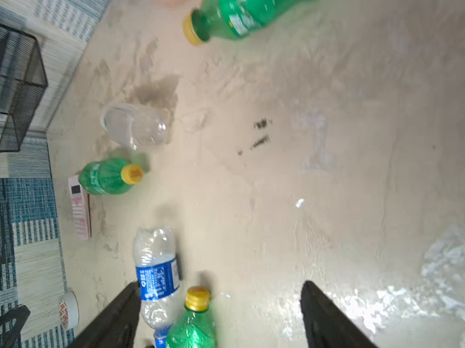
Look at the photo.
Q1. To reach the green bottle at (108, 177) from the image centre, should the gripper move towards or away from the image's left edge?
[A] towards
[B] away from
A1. A

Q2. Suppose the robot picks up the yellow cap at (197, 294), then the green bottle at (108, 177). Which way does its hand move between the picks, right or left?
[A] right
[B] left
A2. B

